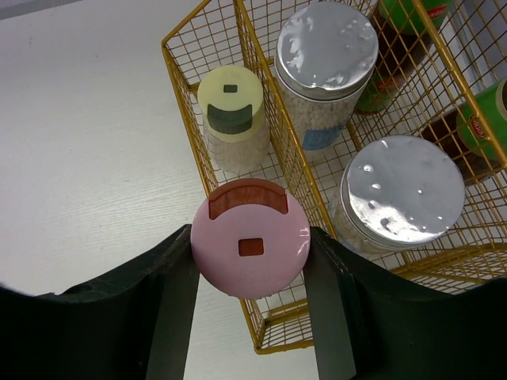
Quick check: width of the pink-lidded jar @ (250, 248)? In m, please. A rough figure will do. 0.05
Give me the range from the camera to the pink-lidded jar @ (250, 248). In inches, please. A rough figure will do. 5
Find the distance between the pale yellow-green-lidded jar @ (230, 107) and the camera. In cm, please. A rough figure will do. 21
